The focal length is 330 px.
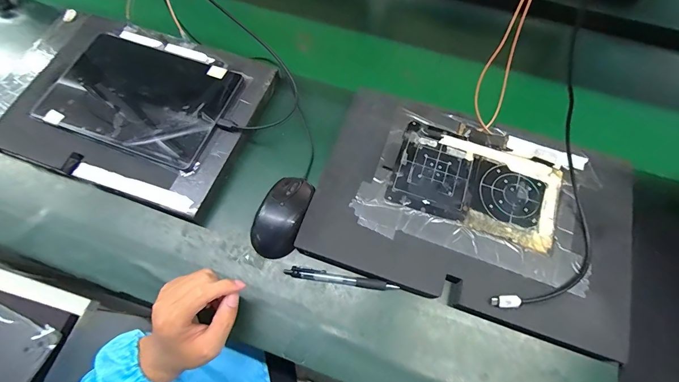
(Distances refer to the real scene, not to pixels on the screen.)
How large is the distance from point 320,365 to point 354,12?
0.782 m

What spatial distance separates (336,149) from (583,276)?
33.7cm

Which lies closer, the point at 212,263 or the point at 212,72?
the point at 212,263

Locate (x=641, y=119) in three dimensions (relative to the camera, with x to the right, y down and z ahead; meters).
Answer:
(0.543, -0.128, 0.594)

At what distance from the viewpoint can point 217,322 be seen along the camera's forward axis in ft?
1.101

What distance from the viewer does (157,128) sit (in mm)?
447

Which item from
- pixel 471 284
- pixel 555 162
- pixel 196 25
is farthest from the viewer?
pixel 196 25

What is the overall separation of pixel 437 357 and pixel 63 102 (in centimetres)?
58.6

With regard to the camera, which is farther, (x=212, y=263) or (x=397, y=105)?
(x=397, y=105)

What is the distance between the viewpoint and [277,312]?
1.281 feet

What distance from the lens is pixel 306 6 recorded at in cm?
83.9

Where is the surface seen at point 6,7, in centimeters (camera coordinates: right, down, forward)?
(-56.0, -30.8, 55.6)

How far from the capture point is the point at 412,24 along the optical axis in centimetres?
74.5

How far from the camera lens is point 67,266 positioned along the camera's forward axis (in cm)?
40.1

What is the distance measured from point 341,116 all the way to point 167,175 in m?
0.249

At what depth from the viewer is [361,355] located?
1.270 ft

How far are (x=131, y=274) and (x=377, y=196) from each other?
12.75 inches

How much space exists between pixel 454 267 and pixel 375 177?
148 millimetres

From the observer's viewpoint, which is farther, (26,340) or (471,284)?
(26,340)

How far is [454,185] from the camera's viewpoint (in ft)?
1.429

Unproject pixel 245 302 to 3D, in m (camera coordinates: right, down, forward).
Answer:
(-0.114, 0.135, 0.399)

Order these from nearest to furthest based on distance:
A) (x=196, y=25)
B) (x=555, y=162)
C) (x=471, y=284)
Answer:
1. (x=471, y=284)
2. (x=555, y=162)
3. (x=196, y=25)

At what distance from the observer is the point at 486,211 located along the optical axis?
0.420 m
